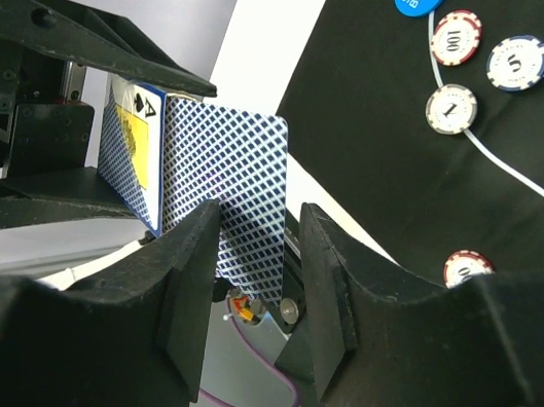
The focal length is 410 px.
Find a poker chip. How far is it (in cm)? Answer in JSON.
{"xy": [520, 60], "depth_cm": 28.9}
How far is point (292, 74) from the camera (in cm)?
49.1
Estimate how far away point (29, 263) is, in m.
0.69
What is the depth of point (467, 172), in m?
0.33
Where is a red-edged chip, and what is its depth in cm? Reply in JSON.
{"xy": [466, 263], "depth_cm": 32.6}
